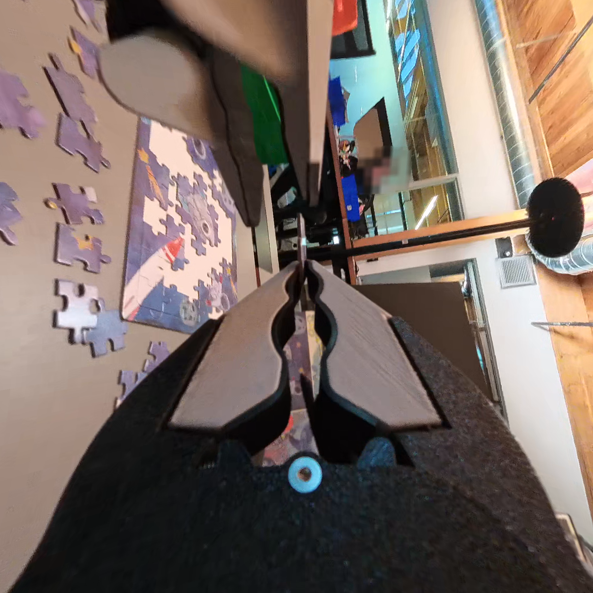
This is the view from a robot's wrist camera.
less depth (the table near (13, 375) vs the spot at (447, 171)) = table near (13, 375)
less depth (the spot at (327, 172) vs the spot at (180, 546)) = spot at (180, 546)
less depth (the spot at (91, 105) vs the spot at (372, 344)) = spot at (372, 344)
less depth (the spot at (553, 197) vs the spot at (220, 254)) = spot at (220, 254)
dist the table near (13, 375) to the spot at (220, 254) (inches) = 11
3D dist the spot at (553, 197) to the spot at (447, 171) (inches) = 116
